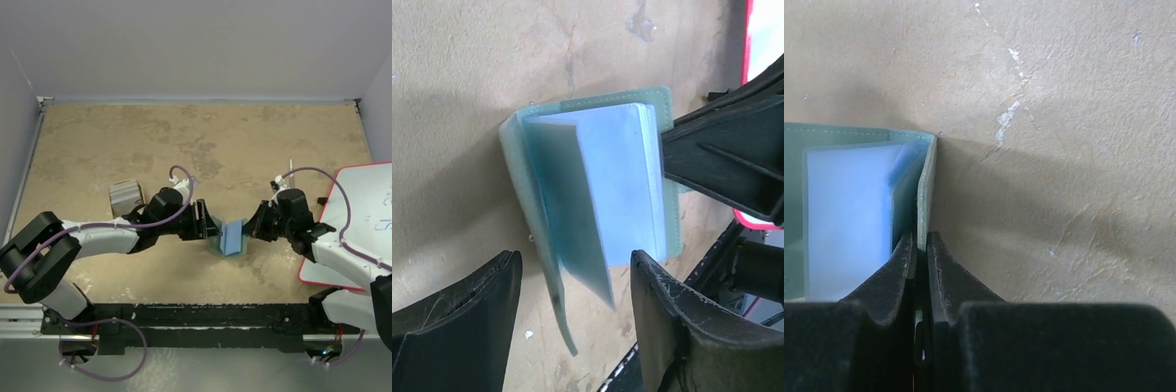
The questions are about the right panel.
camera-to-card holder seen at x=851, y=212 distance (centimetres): 16.1
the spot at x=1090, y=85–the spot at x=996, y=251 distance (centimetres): 8.9
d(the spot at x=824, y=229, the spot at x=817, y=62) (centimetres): 12.2
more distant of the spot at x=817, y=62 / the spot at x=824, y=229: spot at x=817, y=62
